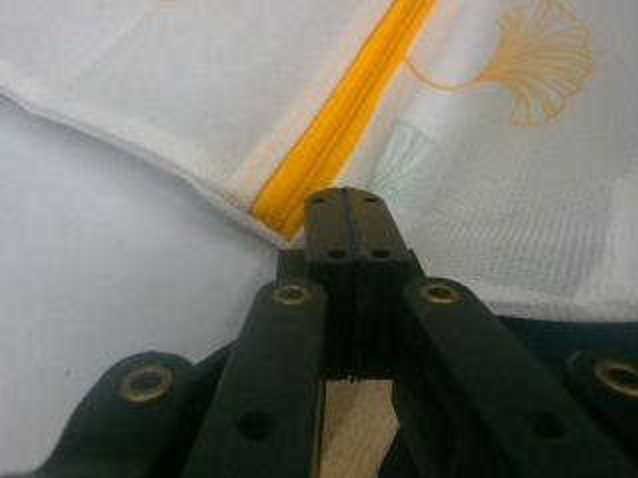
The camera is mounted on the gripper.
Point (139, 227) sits 110mm from the camera.
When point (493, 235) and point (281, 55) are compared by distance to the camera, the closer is point (493, 235).
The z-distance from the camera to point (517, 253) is 97mm.
